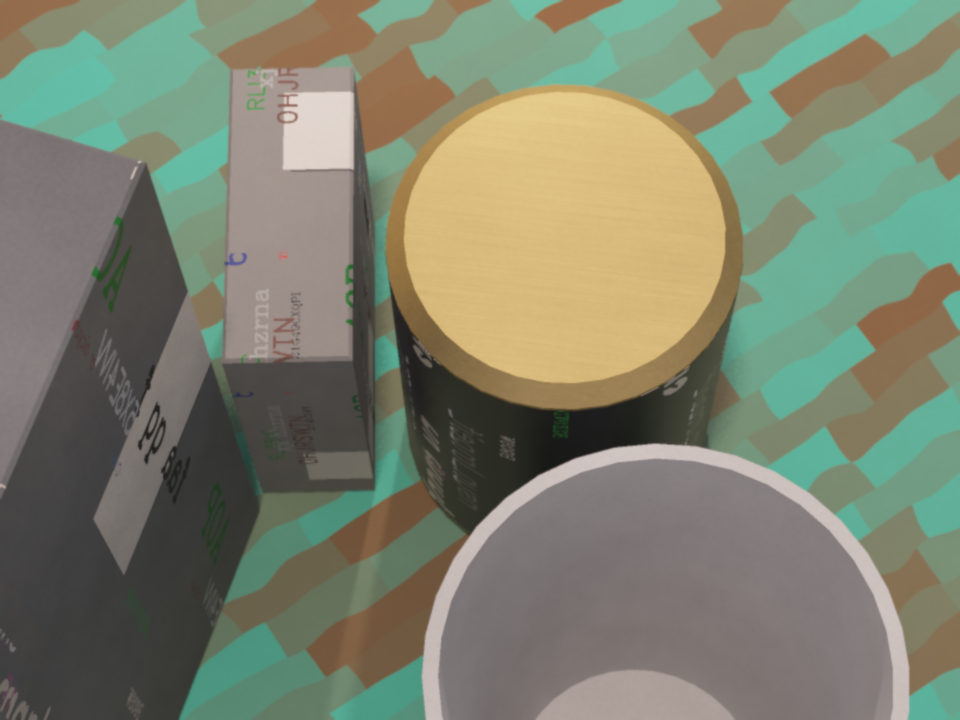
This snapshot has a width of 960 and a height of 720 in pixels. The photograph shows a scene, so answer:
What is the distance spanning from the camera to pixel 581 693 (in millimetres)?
543

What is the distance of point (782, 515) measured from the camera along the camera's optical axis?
1.483 feet

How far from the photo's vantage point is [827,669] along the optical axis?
1.551 feet

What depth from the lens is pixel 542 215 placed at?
18.61 inches

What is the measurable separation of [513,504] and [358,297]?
0.088 meters

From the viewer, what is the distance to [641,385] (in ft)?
1.514

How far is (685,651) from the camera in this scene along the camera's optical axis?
1.736 feet

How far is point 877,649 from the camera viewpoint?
441mm

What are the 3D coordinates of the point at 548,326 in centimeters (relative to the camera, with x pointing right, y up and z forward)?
(1.4, 0.7, 46.3)

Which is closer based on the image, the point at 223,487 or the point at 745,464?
the point at 745,464

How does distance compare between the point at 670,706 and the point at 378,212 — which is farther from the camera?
the point at 378,212

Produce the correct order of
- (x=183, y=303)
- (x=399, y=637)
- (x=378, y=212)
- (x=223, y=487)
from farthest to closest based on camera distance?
(x=378, y=212) → (x=399, y=637) → (x=223, y=487) → (x=183, y=303)

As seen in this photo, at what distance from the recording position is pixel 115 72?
61.3cm

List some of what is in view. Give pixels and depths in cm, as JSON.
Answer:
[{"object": "box", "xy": [300, 279], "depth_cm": 49.4}]

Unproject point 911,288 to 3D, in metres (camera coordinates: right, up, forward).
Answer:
(0.110, 0.018, 0.585)

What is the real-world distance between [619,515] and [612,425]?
0.019 meters

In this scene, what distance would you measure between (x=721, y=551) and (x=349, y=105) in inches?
5.07

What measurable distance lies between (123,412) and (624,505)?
0.106 meters
